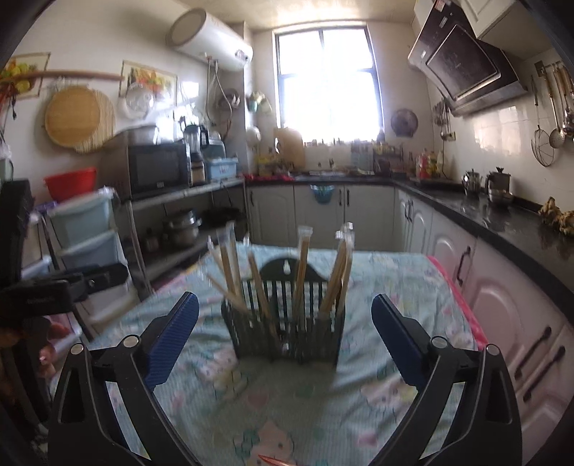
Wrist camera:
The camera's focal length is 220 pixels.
Q: Point (238, 237) from point (370, 180), distance, in feet? Just the number.
A: 4.1
Q: Tell me how far into the scene point (238, 237) sits, measured from the camera. In feet, please. Just the number.
A: 6.4
Q: What's the distance from my viewpoint to point (415, 245), in feet? Just the number.
A: 3.5
Q: How much distance separates the camera from point (407, 91), in feet? Just the number.
A: 5.4
Q: Tell me which of point (362, 91) and point (448, 205) is more distant from the lens.
A: point (362, 91)
Q: Guess how far point (153, 253) is from the lens. In feet, please. Just the number.
A: 3.8
